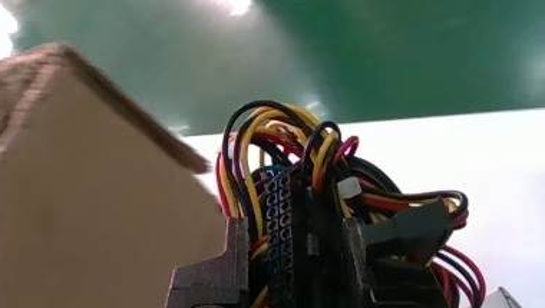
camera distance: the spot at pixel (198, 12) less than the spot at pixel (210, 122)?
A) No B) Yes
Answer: A
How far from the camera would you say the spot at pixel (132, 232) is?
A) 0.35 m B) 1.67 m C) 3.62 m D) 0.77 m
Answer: A
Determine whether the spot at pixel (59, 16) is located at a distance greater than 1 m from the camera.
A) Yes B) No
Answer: A
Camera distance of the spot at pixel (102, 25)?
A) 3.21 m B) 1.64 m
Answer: A
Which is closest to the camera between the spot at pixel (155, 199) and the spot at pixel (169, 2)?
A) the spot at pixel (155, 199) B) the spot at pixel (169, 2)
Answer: A
